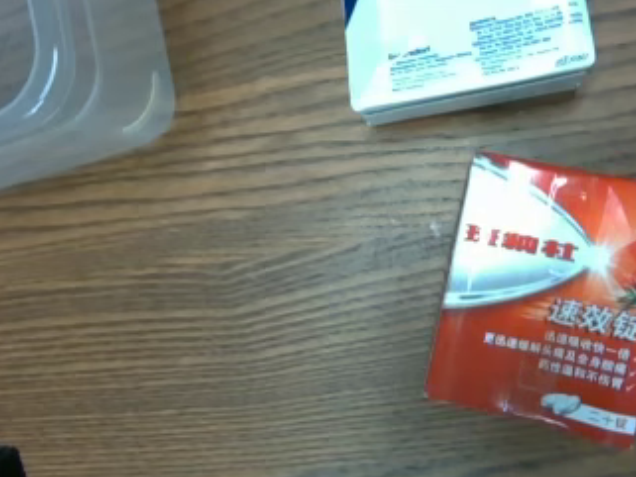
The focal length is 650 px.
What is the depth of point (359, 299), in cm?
25.9
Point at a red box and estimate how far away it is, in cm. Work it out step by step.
Position in the image: (569, 232)
Endpoints: (529, 419), (582, 173)
Size in the image = sqrt((582 - 529)**2 + (419 - 173)**2) = 252 px
Physical size ~ 8.3 cm
Depth = focal length * physical size / size in the image = 650 * 8.3 / 252 = 21.4 cm
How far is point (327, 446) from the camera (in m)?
0.264
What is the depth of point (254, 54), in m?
0.267
